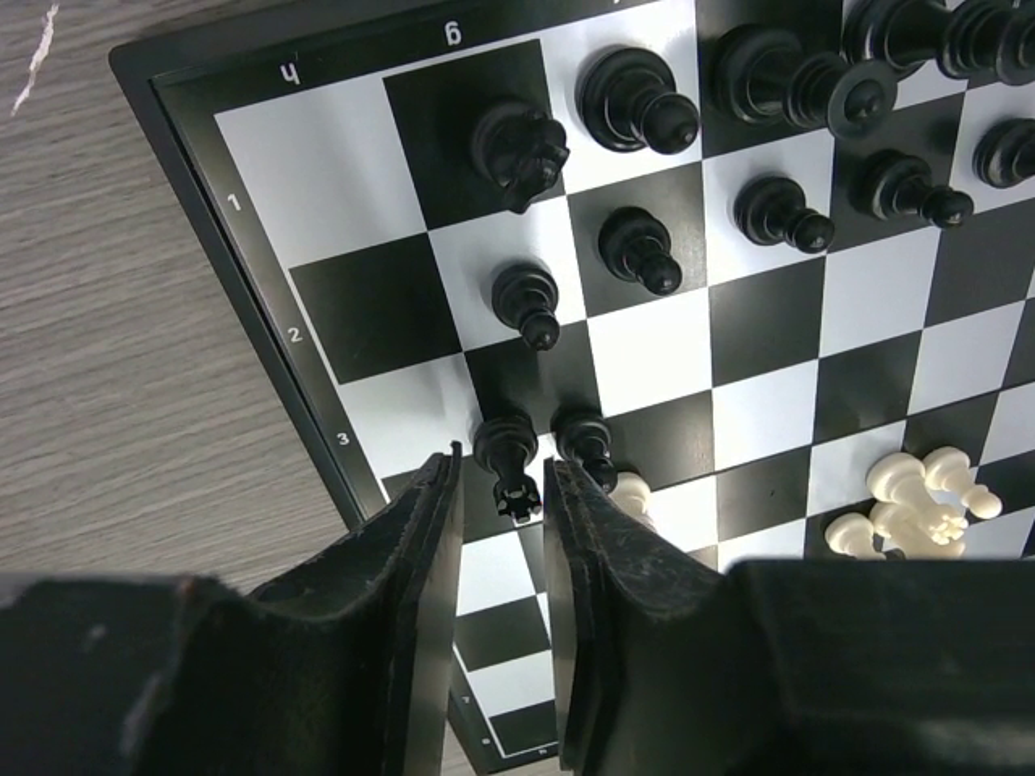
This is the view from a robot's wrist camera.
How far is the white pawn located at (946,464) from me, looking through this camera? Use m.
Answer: 0.203 m.
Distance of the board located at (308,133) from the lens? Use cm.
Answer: 12.4 cm.
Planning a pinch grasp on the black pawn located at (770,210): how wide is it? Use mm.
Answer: 13 mm.
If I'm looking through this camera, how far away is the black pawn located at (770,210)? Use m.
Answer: 0.141 m.
